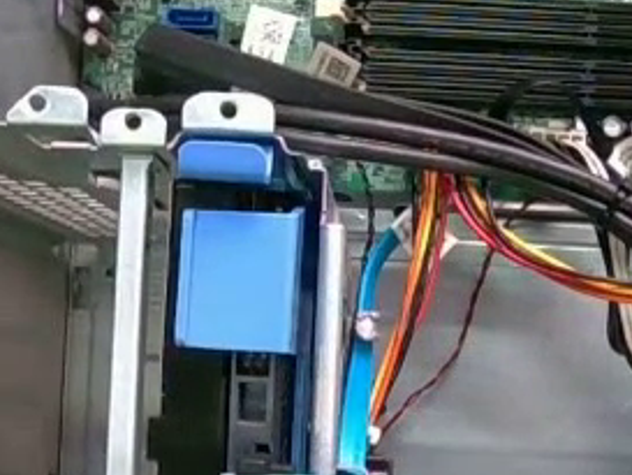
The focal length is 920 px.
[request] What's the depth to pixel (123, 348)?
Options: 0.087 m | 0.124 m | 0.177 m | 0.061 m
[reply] 0.177 m
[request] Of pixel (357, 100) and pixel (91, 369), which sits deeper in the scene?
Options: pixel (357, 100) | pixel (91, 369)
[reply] pixel (91, 369)
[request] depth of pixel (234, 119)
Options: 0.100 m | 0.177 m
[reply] 0.177 m
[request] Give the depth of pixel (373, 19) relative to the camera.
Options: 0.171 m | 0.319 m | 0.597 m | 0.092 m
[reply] 0.319 m
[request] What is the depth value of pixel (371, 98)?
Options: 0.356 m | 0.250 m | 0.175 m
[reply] 0.250 m
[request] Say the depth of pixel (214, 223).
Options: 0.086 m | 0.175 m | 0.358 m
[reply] 0.175 m
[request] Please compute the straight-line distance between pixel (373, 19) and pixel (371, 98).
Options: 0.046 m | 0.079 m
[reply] 0.079 m
